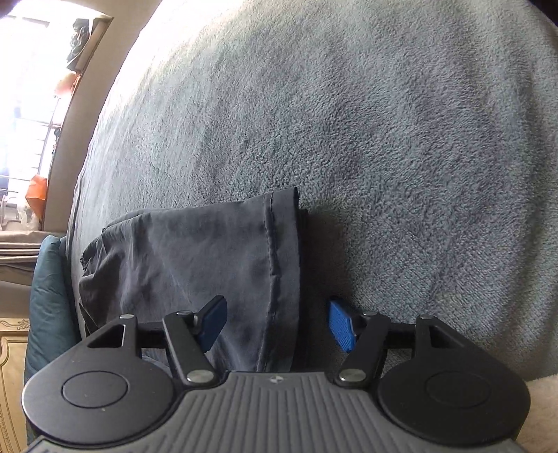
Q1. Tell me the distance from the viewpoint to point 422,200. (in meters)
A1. 0.110 meters.

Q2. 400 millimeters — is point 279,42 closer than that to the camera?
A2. Yes.

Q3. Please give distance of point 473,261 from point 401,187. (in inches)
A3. 2.0 inches.

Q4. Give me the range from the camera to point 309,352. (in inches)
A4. 5.1 inches.

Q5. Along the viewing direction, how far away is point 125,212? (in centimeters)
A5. 32.4 centimeters.

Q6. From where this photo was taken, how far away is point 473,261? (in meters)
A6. 0.093 meters.

